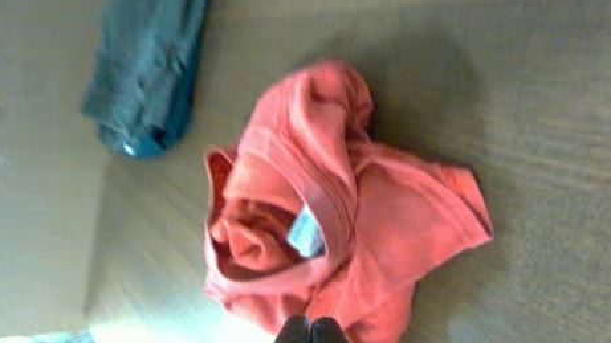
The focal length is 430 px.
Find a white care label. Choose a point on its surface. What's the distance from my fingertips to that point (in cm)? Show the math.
Where the fingertips would meet: pixel (309, 338), depth ≈ 9.5 cm
White care label: pixel (306, 235), depth ≈ 28.5 cm
Forward = object depth - fingertip depth = 28.5 - 9.5 = 19.0 cm
Right of the fingertips ≈ -0.2 cm
Down from the fingertips ≈ 0.1 cm
Distance = √(forward² + right² + down²) = √(19.0² + (-0.2)² + 0.1²) = 19.0 cm
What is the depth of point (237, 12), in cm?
53.0
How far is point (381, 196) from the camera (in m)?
0.274
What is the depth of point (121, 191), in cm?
84.4
